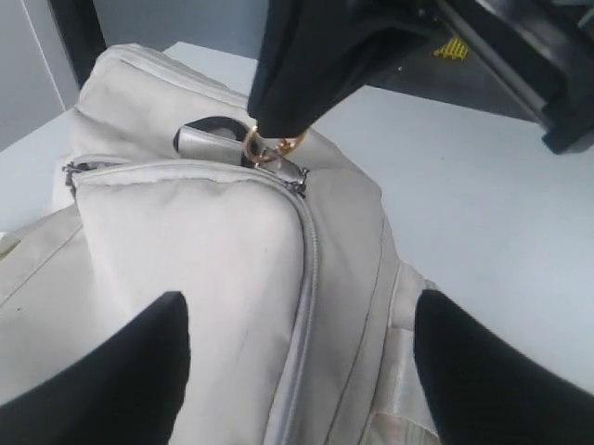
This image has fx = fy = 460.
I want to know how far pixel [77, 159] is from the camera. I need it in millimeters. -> 292mm
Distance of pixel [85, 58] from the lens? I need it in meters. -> 1.110m
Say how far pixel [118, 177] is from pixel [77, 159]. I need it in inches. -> 1.5in
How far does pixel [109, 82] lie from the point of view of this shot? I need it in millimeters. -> 300mm
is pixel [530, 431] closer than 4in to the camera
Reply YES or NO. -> YES
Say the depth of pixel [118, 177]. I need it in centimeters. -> 27.3cm
